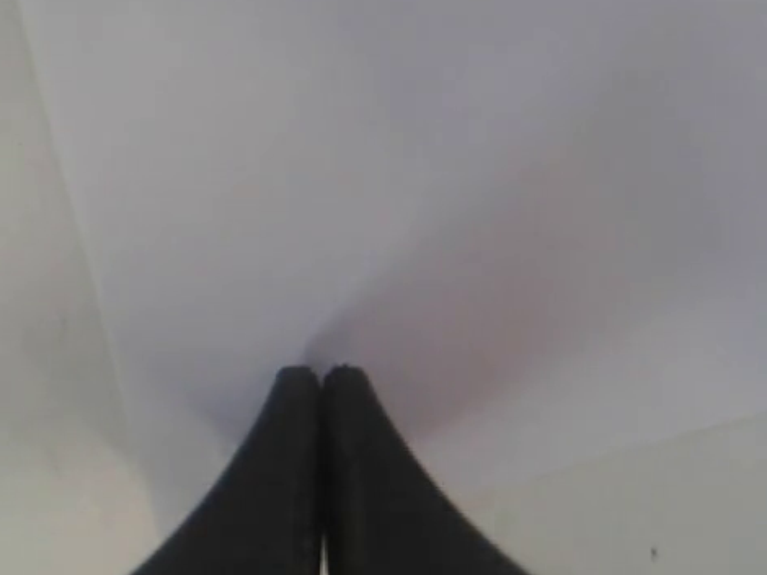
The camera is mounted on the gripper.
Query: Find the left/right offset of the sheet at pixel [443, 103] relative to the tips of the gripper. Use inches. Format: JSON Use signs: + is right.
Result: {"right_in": 0.7}
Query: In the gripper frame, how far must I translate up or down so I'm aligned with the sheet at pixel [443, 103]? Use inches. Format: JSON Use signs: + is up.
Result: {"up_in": 1.8}
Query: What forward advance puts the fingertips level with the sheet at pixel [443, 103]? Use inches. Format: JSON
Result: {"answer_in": 0.8}
